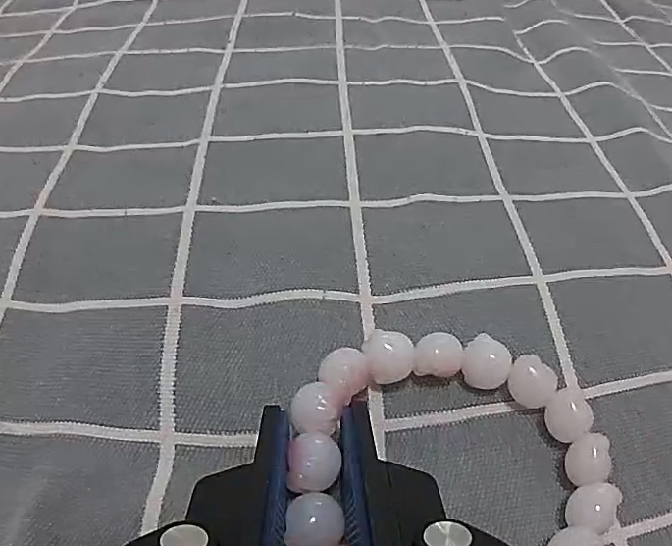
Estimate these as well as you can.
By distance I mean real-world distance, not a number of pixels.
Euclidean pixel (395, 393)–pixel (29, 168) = 14.6 cm
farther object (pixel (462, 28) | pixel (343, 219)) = pixel (462, 28)
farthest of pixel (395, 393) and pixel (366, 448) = pixel (395, 393)
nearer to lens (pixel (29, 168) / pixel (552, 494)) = pixel (552, 494)
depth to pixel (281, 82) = 23.4 cm
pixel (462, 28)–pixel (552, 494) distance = 24.2 cm
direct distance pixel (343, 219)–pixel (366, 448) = 9.0 cm
